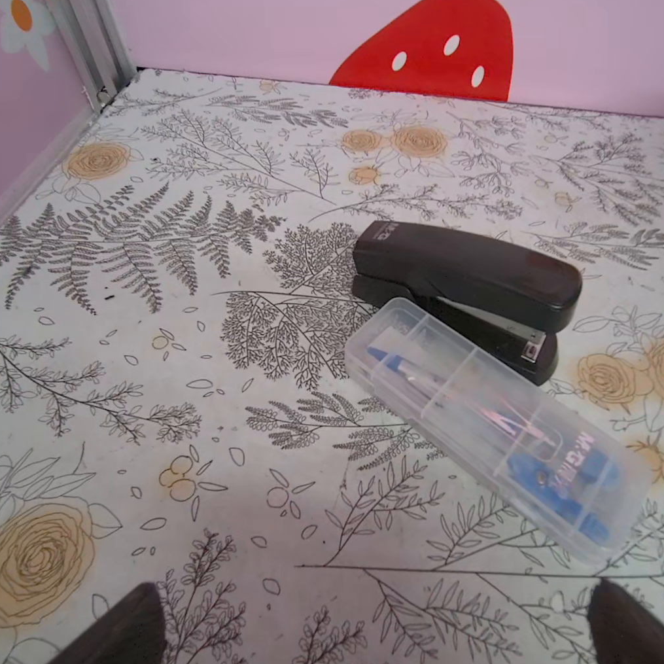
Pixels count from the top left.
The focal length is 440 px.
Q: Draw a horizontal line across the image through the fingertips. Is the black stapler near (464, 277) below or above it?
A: Above
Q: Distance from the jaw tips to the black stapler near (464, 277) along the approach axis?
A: 11.8 centimetres
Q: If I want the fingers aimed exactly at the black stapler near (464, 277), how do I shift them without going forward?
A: Right by 3.8 centimetres, up by 3.2 centimetres
